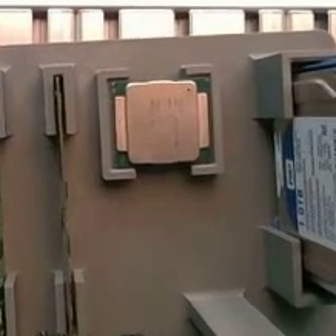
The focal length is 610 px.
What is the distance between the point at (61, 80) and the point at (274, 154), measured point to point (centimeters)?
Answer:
roughly 12.7cm
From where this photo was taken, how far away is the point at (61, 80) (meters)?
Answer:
0.305m from the camera.
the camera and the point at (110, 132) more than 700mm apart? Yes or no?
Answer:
no
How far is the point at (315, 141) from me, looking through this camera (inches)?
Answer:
Depth: 11.6in.
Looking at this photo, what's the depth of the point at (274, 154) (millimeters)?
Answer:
That's 351mm.
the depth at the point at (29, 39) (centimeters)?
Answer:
32.7cm or so.
